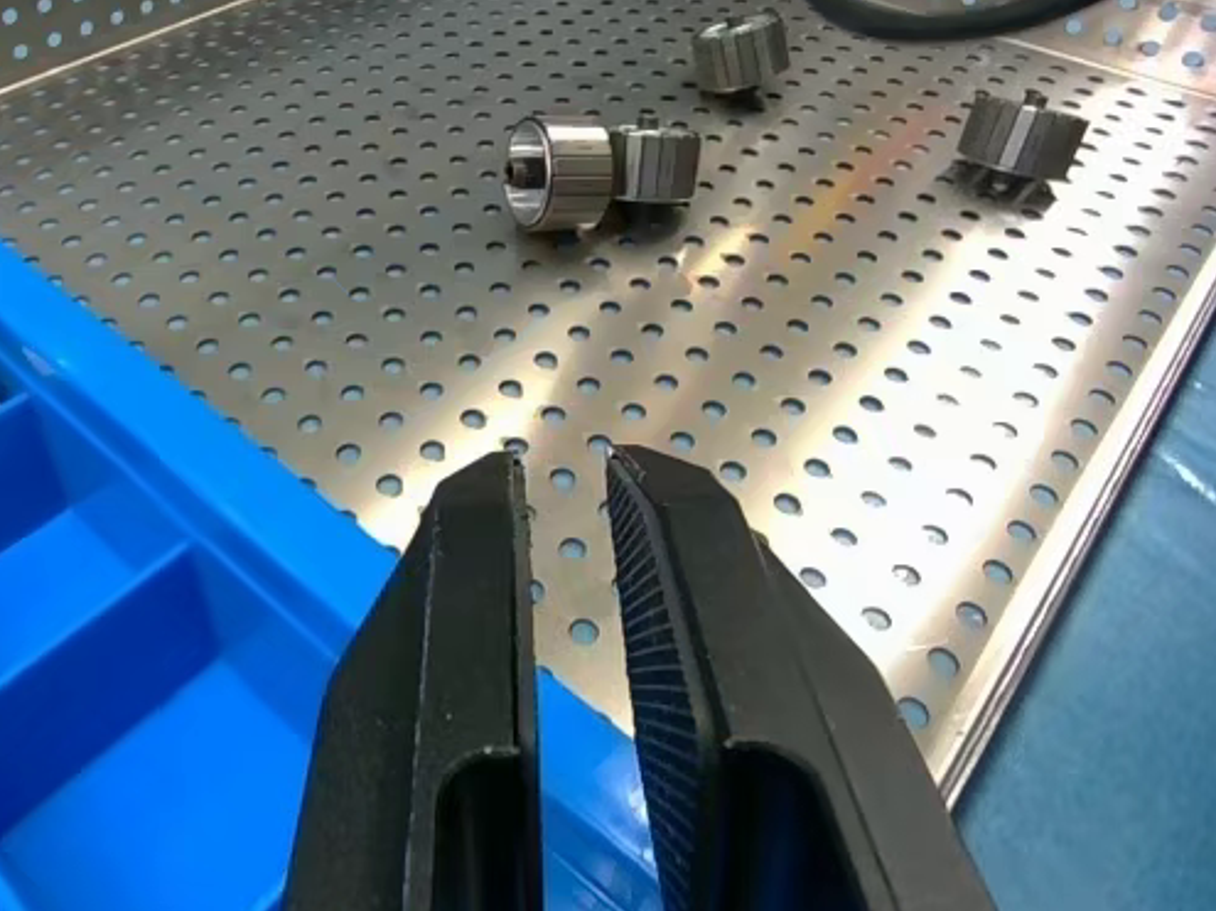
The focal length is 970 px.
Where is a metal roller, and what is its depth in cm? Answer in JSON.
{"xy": [738, 52], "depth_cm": 35.5}
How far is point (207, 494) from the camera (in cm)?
15.5
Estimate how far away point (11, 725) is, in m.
0.15
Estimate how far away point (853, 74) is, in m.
0.39
